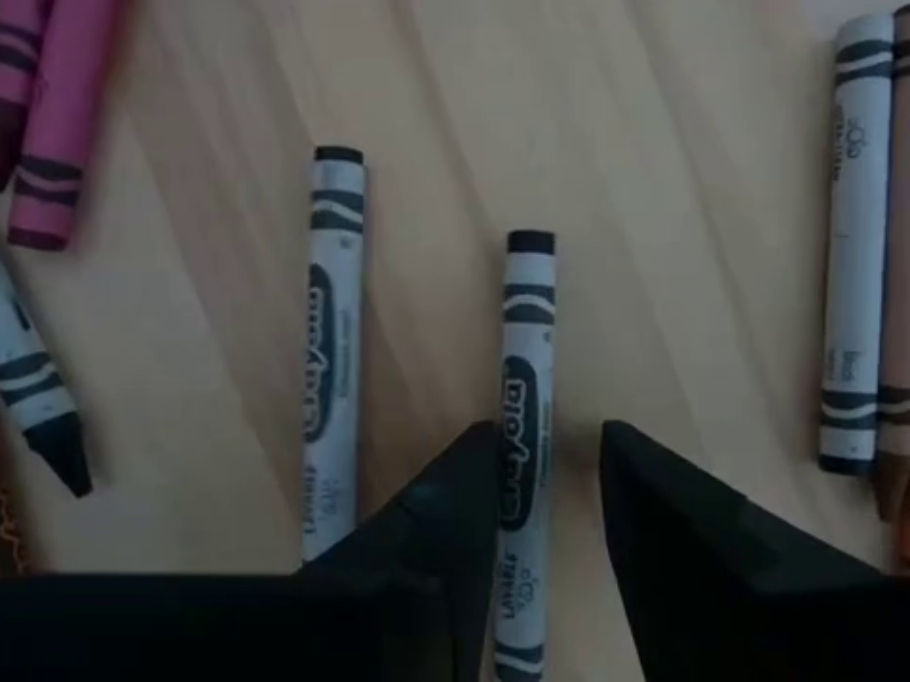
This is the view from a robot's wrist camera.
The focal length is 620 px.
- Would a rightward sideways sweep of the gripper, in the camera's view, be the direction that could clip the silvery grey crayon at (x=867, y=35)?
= yes
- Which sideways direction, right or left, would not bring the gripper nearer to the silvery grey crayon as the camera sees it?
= left
